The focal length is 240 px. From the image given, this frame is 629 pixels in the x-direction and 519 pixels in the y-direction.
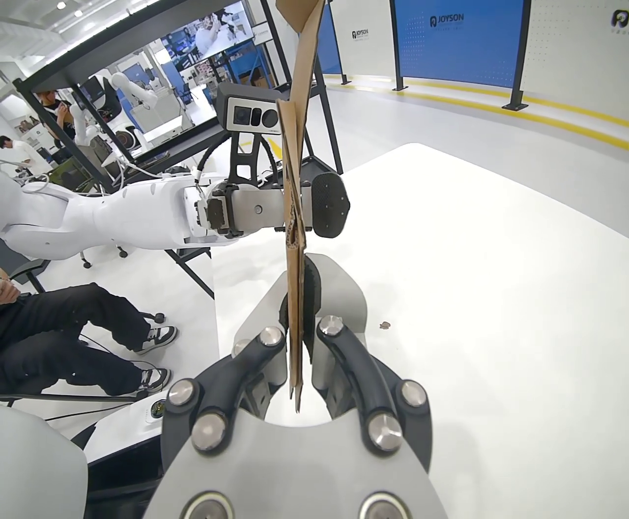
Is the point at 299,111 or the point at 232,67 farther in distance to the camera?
the point at 232,67

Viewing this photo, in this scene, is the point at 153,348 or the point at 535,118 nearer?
the point at 153,348

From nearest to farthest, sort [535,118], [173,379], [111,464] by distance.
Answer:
[111,464], [173,379], [535,118]

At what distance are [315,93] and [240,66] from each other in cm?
283.1

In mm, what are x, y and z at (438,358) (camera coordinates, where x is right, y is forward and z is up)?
(155, 273, -124)

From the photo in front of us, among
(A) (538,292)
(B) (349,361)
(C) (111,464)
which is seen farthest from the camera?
(C) (111,464)

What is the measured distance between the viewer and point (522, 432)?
20.5cm

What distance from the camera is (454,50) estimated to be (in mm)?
1735

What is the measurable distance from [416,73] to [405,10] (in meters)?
0.511

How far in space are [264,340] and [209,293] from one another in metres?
1.065

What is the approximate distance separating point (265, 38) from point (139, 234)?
3.382m

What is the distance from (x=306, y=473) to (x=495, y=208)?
0.486m

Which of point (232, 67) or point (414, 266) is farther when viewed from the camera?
point (232, 67)

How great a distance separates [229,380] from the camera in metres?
0.068

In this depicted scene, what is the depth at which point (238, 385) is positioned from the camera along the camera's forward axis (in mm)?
67

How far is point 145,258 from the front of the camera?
5.207 feet

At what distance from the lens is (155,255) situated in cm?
157.9

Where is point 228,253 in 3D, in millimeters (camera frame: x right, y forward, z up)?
(-174, 529, -3)

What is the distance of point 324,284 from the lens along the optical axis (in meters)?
0.099

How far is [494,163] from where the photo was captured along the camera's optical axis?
1274 millimetres

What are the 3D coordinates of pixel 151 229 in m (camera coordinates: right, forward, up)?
(-0.234, 0.357, 0.036)

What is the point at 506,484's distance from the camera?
0.604 feet

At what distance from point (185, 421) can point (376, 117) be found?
8.095 ft
